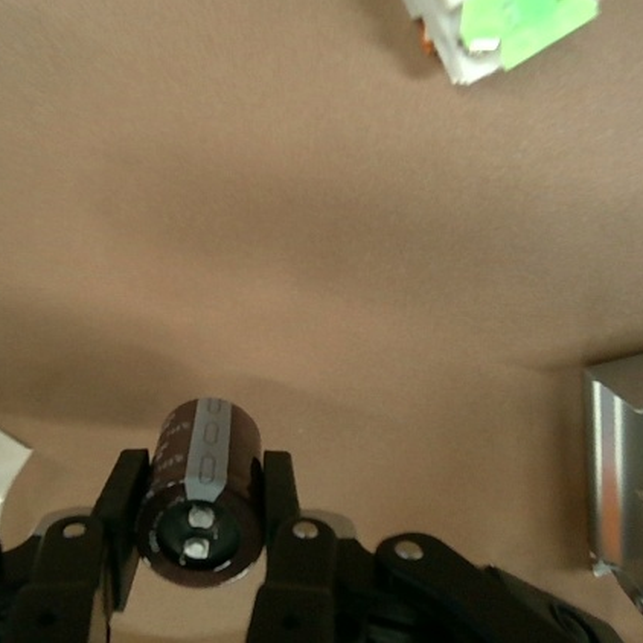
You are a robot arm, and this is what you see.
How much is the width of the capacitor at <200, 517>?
2.6 centimetres.
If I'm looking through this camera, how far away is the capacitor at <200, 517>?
13.3 centimetres.
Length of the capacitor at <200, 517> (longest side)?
4.6 centimetres.
